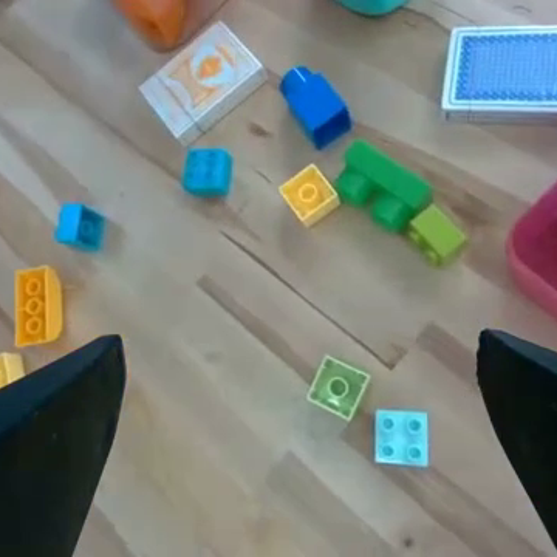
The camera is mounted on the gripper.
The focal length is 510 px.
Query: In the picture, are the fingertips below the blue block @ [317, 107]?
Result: yes
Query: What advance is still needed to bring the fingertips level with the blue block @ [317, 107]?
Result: 29 cm
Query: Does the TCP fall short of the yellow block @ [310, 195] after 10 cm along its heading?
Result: yes
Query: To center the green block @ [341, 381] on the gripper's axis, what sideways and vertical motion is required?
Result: 4 cm to the right / 13 cm down
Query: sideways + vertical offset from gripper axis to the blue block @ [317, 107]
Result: 3 cm to the right / 4 cm up
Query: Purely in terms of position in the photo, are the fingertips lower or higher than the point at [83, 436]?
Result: higher
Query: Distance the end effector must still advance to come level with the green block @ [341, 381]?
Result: 19 cm
